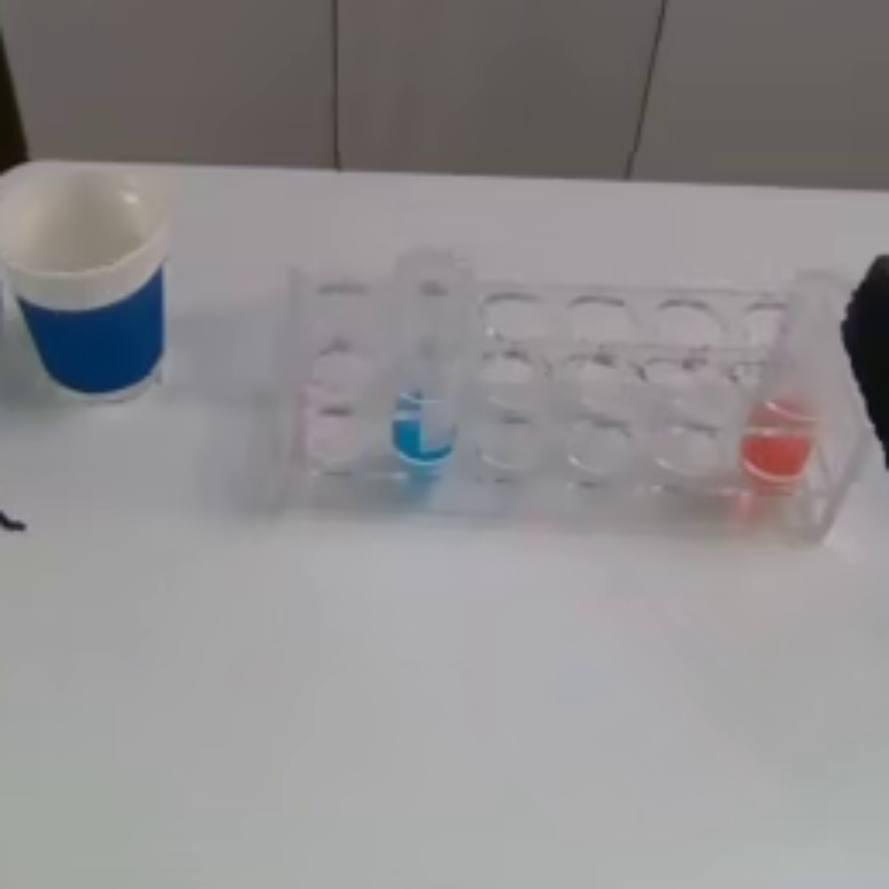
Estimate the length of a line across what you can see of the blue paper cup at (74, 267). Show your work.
Actual size: about 10.3 cm
Edge pixels: (70, 390), (78, 169)
Size in the image = sqrt((78 - 70)^2 + (390 - 169)^2) = 221 px
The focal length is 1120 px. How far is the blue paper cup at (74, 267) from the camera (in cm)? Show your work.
Depth = focal length * actual size / size in the image = 1120 * 10.3 / 221 = 52.2 cm
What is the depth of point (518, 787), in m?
0.399
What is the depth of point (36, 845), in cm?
39.0
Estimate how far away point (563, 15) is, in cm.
135.2
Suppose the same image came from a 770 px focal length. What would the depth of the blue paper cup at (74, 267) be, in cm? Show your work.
Depth = focal length * actual size / size in the image = 770 * 10.3 / 221 = 35.9 cm
